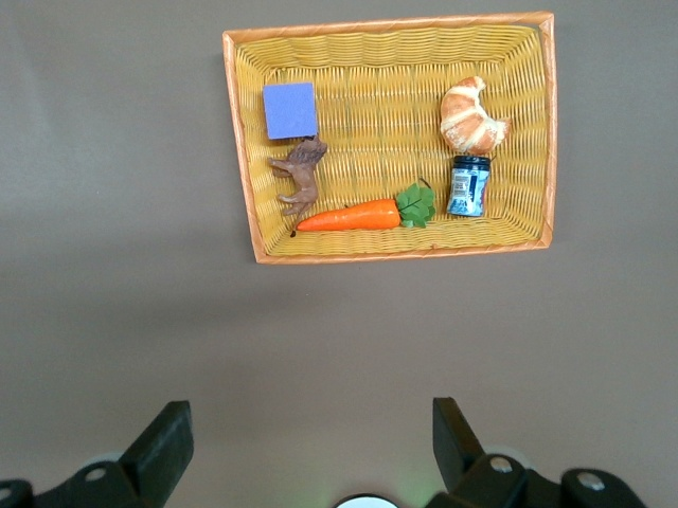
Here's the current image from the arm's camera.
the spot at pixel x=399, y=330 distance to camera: 24.3in
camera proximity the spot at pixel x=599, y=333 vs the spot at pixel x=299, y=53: the spot at pixel x=299, y=53
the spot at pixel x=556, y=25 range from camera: 21.1in
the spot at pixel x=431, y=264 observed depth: 23.6in
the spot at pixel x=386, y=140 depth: 22.2in
